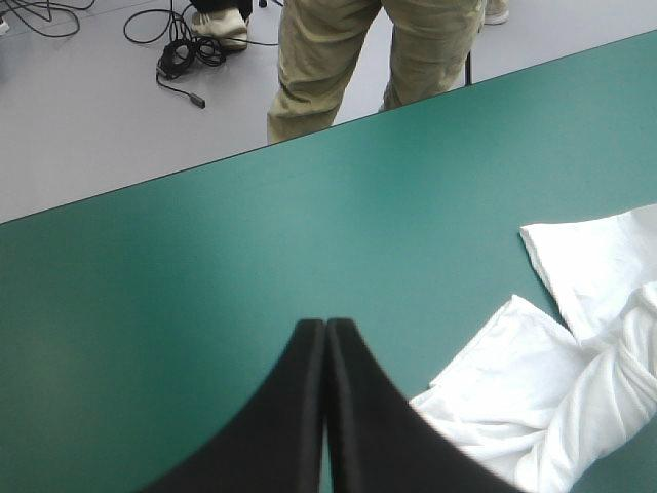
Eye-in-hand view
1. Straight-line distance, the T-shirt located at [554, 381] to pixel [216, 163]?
39.9 cm
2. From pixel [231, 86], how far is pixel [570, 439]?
143.7 cm
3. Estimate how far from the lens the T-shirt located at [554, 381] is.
43.0 cm
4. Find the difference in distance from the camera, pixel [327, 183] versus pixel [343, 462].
48.6 cm
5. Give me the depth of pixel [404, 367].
44.0 cm
